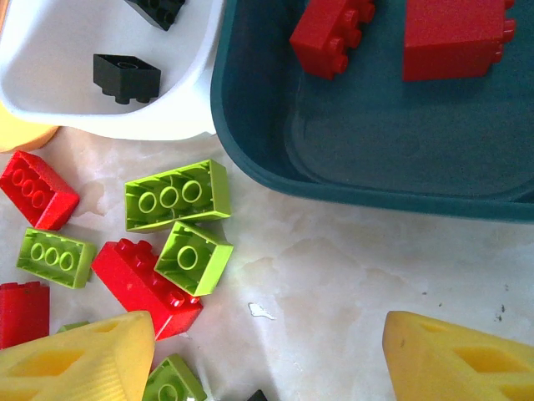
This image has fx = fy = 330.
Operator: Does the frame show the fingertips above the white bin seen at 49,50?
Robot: no
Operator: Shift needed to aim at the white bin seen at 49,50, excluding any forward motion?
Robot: 15.4 cm to the left, then 7.0 cm up
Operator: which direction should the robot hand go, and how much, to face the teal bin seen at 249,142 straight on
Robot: 0.8 cm to the left, then 3.3 cm up
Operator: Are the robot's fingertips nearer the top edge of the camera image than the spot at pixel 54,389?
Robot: yes
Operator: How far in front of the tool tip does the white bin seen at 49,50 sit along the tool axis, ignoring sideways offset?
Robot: 18.6 cm
